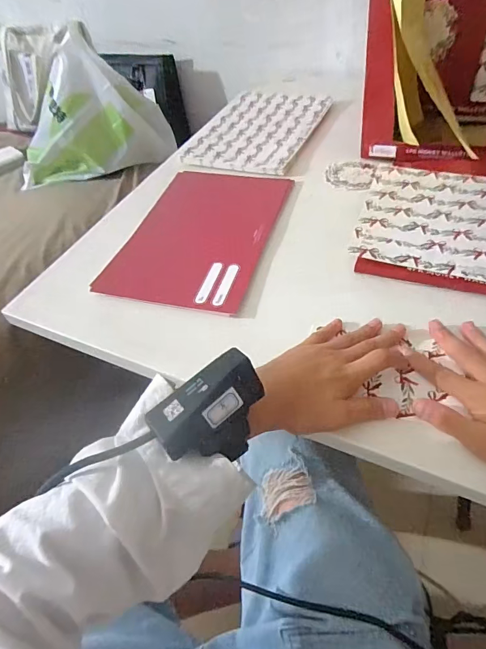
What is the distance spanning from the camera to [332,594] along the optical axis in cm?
31.9

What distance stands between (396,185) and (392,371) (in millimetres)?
257

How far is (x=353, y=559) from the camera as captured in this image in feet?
1.08

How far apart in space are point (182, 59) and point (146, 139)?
0.26 m

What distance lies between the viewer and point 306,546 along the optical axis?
33.8 centimetres

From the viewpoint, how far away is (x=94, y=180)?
836mm

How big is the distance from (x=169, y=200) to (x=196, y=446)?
408 millimetres

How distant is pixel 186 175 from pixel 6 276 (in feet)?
1.15

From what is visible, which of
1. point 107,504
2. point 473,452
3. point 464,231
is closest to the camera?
point 107,504

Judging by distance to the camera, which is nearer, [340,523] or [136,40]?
[340,523]

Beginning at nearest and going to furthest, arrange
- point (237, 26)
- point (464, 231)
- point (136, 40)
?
1. point (464, 231)
2. point (237, 26)
3. point (136, 40)

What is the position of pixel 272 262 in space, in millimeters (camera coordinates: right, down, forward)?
(34, -72, 453)

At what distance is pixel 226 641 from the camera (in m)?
0.36

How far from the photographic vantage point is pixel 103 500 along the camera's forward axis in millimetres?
219

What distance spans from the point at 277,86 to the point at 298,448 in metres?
0.78

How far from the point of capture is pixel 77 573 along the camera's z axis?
0.662 feet

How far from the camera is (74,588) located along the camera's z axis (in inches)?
7.78

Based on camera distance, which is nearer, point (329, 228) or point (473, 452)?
point (473, 452)

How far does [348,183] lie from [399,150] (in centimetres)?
8.7

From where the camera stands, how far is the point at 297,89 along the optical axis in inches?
33.19

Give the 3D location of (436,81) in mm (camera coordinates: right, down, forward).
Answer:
(265, -332, 538)

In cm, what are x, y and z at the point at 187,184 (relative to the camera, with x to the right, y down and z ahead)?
(-8.1, -20.3, 56.8)

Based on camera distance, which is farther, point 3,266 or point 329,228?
point 3,266
